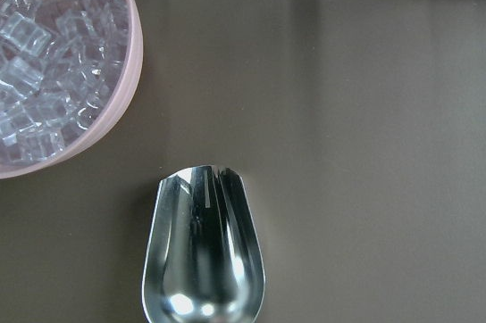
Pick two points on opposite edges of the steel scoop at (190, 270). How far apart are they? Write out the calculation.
Actual span ≈ 9.6 cm
Endpoints: (144, 264), (264, 281)
Span in the image = √((264 - 144)² + (281 - 264)²) = 121 px
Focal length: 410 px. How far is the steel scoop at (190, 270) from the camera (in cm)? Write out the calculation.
Distance = focal length · actual span / span in the image = 410 · 9.6 / 121 = 32.5 cm
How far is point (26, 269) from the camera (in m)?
0.362
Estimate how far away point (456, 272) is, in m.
0.356
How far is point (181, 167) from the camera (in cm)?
36.3
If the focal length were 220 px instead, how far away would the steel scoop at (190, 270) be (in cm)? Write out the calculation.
Distance = focal length · actual span / span in the image = 220 · 9.6 / 121 = 17.5 cm
